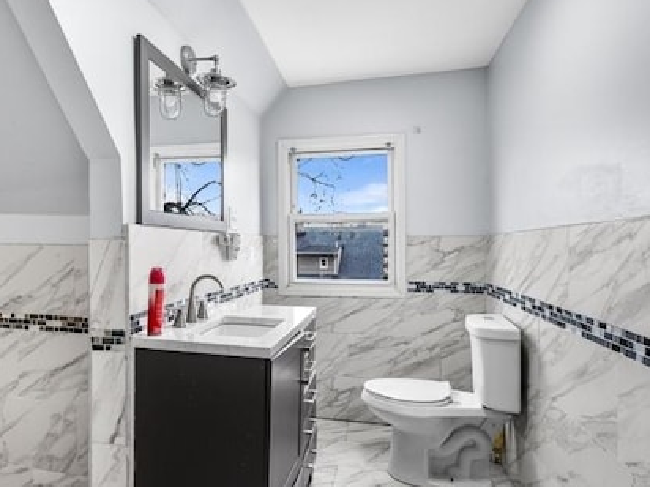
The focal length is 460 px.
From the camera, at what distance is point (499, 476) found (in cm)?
250

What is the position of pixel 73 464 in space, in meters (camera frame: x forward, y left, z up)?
(1.88, 1.12, -0.98)

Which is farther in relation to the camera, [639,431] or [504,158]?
[504,158]

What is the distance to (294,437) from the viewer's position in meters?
1.83

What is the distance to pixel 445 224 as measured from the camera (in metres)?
3.25

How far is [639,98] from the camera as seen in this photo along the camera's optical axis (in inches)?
54.1

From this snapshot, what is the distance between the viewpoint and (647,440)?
1.22m

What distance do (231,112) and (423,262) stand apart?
1.62 metres

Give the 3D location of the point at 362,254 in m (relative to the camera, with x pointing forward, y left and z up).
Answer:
(3.40, -0.26, -0.09)

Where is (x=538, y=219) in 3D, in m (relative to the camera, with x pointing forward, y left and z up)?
(2.17, -0.95, 0.10)

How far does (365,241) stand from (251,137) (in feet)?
3.57

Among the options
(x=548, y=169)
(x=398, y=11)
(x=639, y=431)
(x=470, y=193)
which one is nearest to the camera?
(x=639, y=431)

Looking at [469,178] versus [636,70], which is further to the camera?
[469,178]

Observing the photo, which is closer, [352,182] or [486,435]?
[486,435]

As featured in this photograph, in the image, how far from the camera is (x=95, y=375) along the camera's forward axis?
5.11 ft

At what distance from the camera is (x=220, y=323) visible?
2063 mm

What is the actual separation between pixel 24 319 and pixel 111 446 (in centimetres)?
83

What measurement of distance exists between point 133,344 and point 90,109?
80cm

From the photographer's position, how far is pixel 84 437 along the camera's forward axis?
1872 mm

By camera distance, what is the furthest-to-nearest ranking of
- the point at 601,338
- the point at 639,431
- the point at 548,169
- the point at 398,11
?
the point at 398,11
the point at 548,169
the point at 601,338
the point at 639,431

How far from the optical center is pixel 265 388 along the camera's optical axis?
144cm

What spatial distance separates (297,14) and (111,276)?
164cm

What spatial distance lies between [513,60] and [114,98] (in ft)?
6.77
